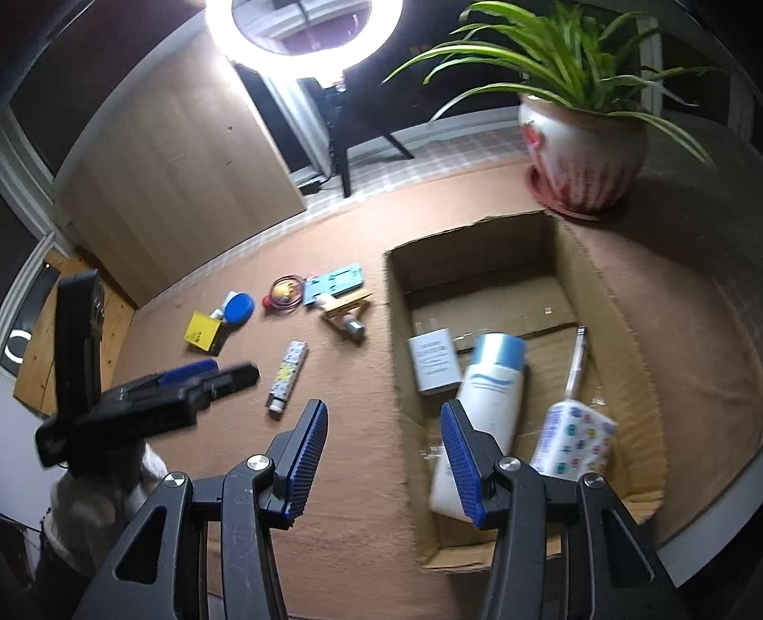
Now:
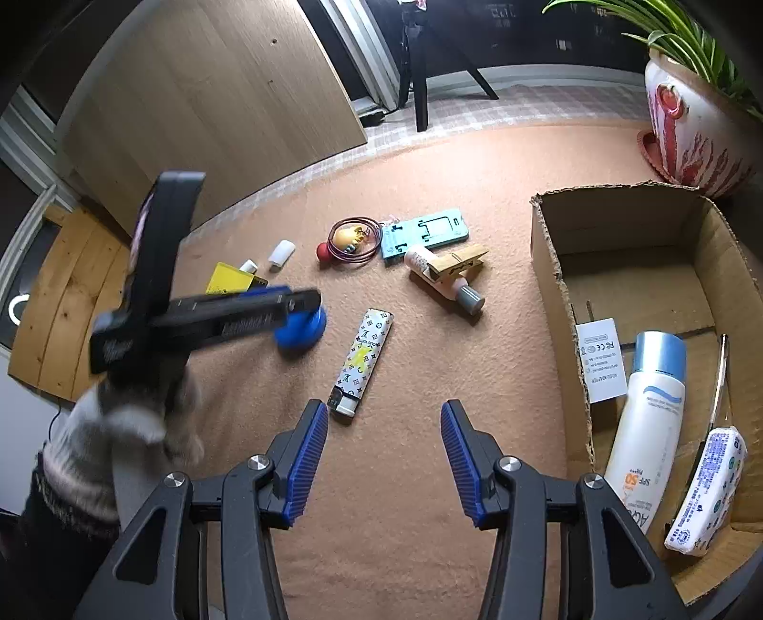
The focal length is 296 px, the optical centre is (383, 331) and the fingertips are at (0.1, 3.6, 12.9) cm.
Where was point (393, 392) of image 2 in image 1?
[306, 394]
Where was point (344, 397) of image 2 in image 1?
[274, 399]
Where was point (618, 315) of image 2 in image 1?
[466, 326]
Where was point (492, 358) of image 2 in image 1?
[370, 367]
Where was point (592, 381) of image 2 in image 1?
[425, 374]
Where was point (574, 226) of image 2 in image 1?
[430, 265]
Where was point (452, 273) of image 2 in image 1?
[341, 312]
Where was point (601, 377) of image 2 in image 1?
[434, 370]
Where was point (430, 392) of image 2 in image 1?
[328, 393]
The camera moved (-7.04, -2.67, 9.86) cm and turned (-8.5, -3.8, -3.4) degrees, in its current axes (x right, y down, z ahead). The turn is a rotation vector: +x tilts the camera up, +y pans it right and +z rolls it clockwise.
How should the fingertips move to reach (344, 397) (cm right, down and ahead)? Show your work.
Match in image 1: (274, 399)
Lens distortion: too large to triangulate
Depth ≈ 21.2 cm
Right of the camera = (x − centre x) × depth / focal length = (344 − 383) × 21.2 / 296 = -2.8 cm
Down from the camera = (y − centre y) × depth / focal length = (397 − 331) × 21.2 / 296 = 4.7 cm
From the fingertips = (right, down, depth) − fingertips = (-2.8, 4.7, 21.2) − (0.1, 3.6, 12.9) = (-2.9, 1.1, 8.3) cm
Between the fingers? no
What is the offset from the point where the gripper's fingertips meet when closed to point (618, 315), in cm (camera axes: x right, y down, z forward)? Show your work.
Match in image 1: (466, 326)
Lens distortion: too large to triangulate
Depth ≈ 16.3 cm
Right of the camera ≈ 16.9 cm
Down from the camera ≈ -1.2 cm
From the fingertips = (right, down, depth) − fingertips = (16.9, -1.2, 16.3) − (0.1, 3.6, 12.9) = (16.8, -4.8, 3.4) cm
Between the fingers? no
